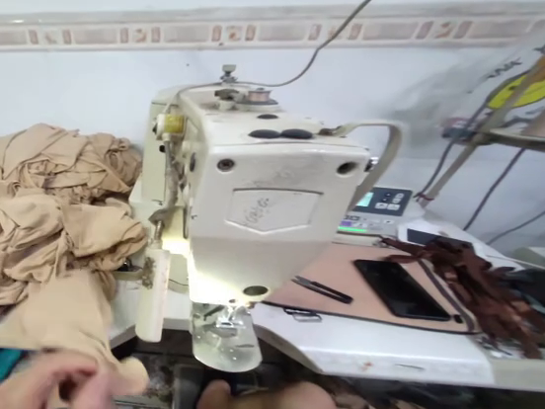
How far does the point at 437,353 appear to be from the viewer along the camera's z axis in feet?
1.933

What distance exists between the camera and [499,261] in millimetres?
995

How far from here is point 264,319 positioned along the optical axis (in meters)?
0.547

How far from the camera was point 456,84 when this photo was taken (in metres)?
1.025

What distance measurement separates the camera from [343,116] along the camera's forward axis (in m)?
0.951

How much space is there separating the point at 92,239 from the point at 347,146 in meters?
0.465

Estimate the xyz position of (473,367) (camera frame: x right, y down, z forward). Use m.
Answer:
(0.277, 0.327, 0.595)

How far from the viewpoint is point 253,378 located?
116.9 cm

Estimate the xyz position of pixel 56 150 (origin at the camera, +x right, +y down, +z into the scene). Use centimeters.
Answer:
(-50.2, -18.7, 64.6)

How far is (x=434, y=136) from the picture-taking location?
1101mm

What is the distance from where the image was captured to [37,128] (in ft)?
2.239

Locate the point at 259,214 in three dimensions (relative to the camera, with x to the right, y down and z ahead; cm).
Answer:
(-0.9, 0.8, 20.2)

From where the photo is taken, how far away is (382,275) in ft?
3.958
